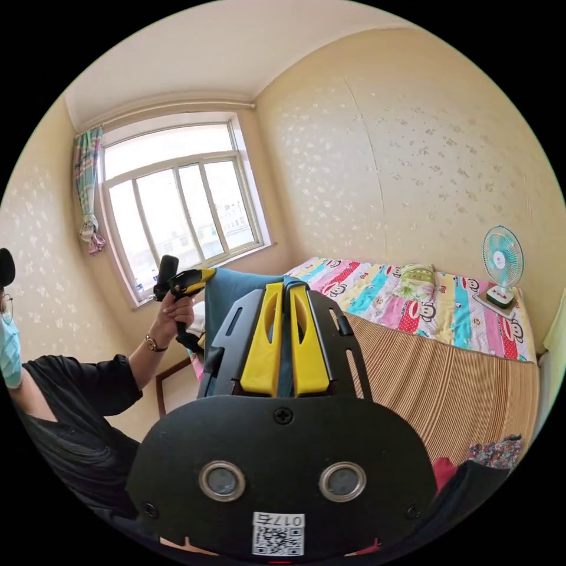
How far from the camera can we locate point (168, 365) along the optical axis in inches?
69.62

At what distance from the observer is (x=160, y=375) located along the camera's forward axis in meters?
1.71

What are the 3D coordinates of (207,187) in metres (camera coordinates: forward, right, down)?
(1.636, -0.914, -1.227)

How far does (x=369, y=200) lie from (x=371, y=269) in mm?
620

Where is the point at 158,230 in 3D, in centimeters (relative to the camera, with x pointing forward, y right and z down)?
(140.3, -134.5, -64.2)

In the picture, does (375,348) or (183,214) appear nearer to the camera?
(375,348)

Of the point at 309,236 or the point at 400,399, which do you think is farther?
the point at 309,236

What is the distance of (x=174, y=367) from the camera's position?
6.010ft

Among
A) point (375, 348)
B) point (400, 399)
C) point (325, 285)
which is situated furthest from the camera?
point (325, 285)

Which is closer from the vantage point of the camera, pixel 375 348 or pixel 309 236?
pixel 375 348

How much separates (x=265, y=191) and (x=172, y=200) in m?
1.13

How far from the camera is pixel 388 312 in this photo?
872 millimetres

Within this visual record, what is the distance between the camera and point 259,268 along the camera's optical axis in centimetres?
206.6

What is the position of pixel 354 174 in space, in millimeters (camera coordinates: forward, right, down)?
(1177, 632, -1024)

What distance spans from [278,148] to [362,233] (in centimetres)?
144.7

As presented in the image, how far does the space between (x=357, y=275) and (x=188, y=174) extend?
7.112ft

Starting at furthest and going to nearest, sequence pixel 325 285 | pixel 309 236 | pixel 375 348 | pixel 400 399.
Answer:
1. pixel 309 236
2. pixel 325 285
3. pixel 375 348
4. pixel 400 399

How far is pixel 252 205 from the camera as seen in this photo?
6.490ft

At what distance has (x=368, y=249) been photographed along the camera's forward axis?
1.44 metres

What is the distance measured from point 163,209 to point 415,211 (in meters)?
2.40

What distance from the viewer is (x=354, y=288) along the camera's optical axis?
1196 mm

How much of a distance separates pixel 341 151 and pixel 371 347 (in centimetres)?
159.8

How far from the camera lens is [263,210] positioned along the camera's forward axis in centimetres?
191.1
